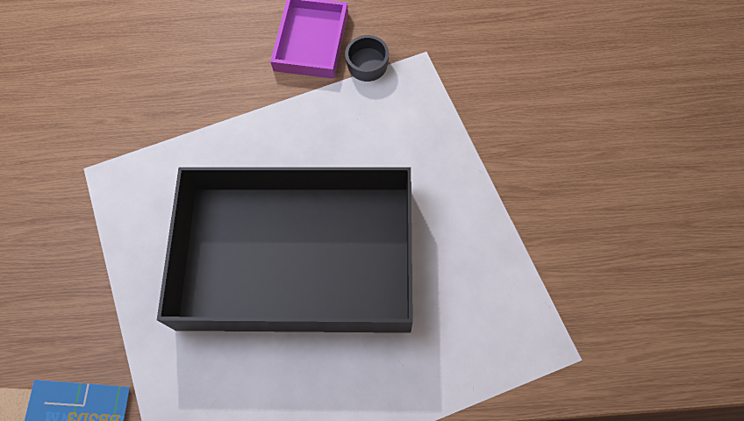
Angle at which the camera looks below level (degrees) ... 68
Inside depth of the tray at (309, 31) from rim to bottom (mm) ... 16
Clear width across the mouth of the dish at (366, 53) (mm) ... 47
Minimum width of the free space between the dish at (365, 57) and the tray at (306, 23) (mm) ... 11
